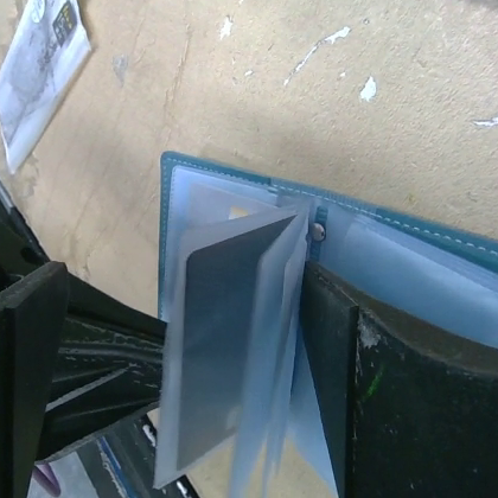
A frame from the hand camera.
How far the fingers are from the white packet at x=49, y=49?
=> 227 mm
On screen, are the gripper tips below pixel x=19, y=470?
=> no
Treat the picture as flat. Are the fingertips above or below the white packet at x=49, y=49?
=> below
